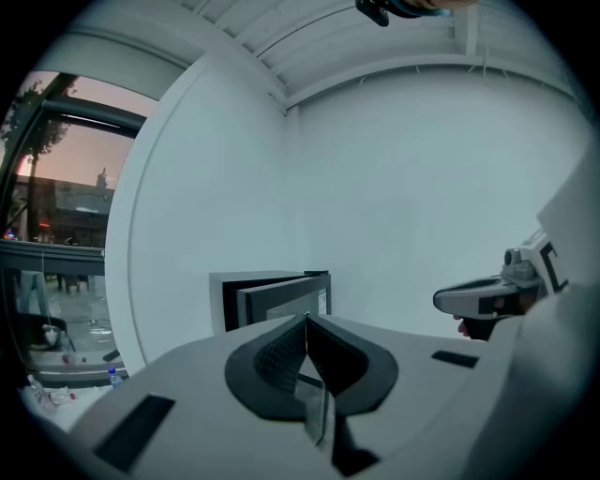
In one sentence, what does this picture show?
A fisheye view from a gripper in a white-walled room shows a boxy appliance with its dark-framed door ajar, another gripper-like device on the right, and a window on the left looking out at a dusky sky.
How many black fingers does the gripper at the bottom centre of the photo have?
Two fingers
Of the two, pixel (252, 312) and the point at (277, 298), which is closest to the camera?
Pixel (252, 312).
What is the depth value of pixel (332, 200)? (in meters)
About 0.949 metres.
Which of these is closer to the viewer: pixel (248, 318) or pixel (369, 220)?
Pixel (248, 318).
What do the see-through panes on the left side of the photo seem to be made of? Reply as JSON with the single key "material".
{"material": "glass"}
